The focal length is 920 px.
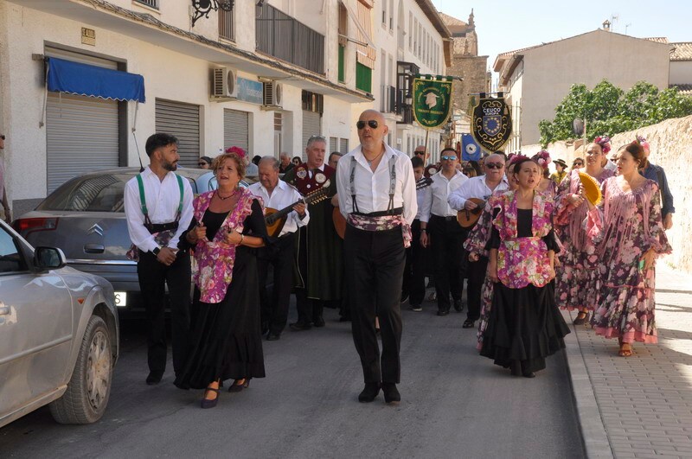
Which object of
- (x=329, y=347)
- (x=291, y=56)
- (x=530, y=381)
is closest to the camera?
(x=530, y=381)

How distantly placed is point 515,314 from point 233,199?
2.52 m

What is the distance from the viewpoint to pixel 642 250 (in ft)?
26.9

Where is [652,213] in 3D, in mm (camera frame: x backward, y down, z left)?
(-8156, -146, -2721)

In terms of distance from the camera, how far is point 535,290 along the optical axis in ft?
24.6

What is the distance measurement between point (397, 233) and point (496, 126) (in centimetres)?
1503

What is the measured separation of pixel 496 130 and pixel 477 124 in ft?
1.50

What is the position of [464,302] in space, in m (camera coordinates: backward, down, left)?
(-12.41, 0.98, -1.59)

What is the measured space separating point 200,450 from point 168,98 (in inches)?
519

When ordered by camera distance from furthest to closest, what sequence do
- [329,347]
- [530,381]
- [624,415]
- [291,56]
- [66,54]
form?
1. [291,56]
2. [66,54]
3. [329,347]
4. [530,381]
5. [624,415]

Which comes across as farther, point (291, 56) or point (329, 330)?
point (291, 56)

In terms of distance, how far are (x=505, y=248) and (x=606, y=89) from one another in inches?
1708

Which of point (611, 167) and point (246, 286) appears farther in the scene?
point (611, 167)

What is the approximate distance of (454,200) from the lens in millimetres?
10211

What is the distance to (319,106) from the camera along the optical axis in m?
29.2

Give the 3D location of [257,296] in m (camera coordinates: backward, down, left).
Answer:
(-6.63, 0.49, 0.64)

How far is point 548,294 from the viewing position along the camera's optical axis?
24.9 feet

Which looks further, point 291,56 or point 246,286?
point 291,56

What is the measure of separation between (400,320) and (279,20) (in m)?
18.7

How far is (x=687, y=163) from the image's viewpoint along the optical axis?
14688mm

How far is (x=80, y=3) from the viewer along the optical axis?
12531 millimetres

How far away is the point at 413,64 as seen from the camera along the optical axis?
1812 inches

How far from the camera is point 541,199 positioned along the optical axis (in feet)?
24.2
